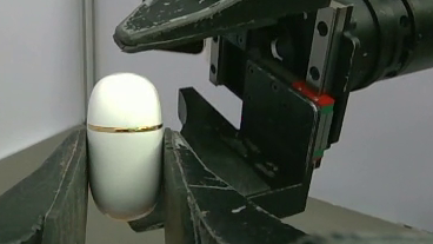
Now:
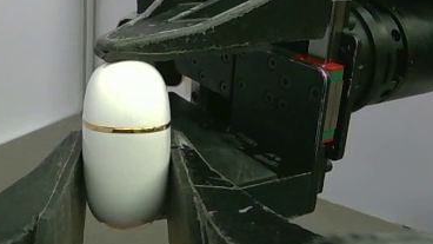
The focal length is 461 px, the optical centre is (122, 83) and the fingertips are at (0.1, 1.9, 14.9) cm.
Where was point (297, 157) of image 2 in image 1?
[291, 165]
